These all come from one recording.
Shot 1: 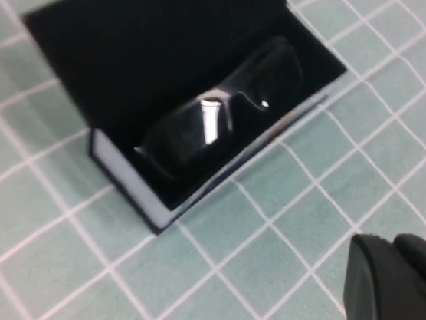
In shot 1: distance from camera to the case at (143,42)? 27 centimetres
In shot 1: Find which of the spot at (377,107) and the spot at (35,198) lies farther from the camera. the spot at (377,107)
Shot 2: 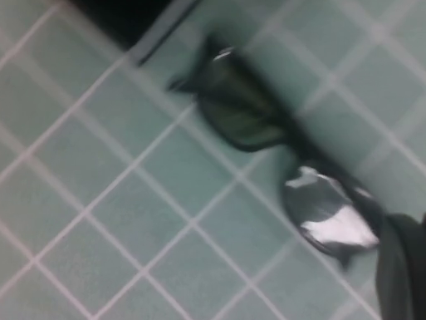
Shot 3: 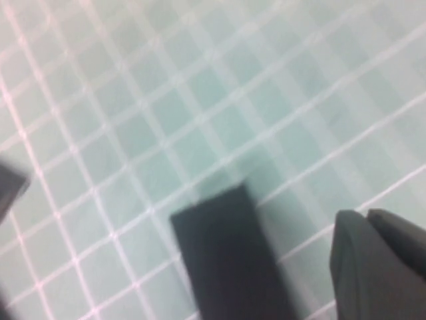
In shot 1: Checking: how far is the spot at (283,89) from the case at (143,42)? 9 centimetres
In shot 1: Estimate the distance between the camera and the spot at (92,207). 27 centimetres
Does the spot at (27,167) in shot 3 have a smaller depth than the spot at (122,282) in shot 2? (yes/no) no
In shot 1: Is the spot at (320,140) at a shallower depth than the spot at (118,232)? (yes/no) no
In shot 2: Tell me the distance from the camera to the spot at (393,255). 11 centimetres
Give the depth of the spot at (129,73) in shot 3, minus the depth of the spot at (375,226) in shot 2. 11 centimetres
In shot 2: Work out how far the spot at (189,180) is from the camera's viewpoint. 30 centimetres
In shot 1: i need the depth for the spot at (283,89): 30 centimetres
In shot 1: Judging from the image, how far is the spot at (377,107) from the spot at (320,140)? 6 centimetres
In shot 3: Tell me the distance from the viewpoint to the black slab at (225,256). 30 centimetres
